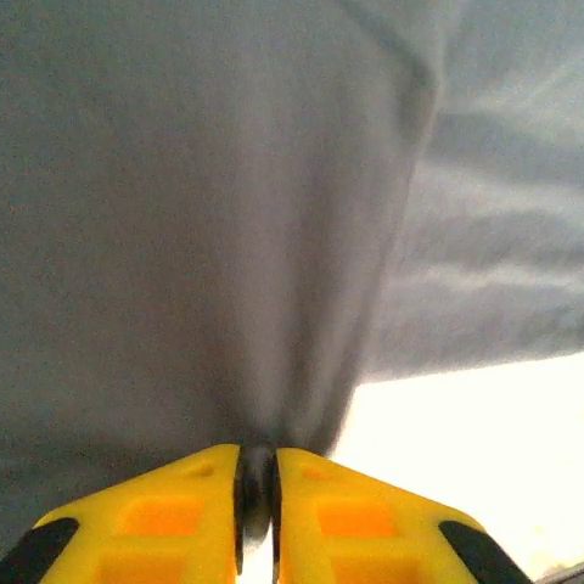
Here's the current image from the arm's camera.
**Tell me how much farther the gripper must advance to line up with the cloth at (118, 219).**
Still 3.1 cm.

**how far left right up down to get on the cloth at (118, 219)**
Correction is 3.1 cm to the left and 4.1 cm up.

